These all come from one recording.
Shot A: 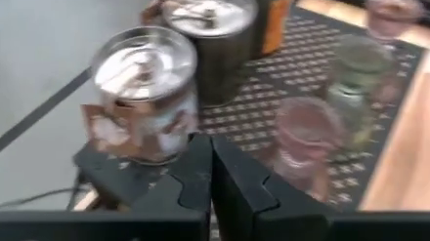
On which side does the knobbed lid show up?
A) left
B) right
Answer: A
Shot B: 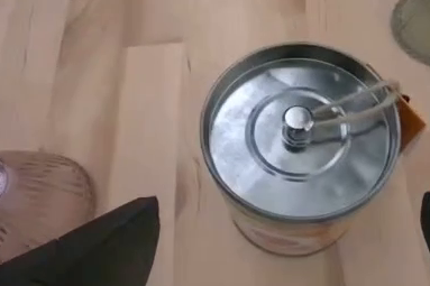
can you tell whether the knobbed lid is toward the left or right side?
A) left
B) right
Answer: B
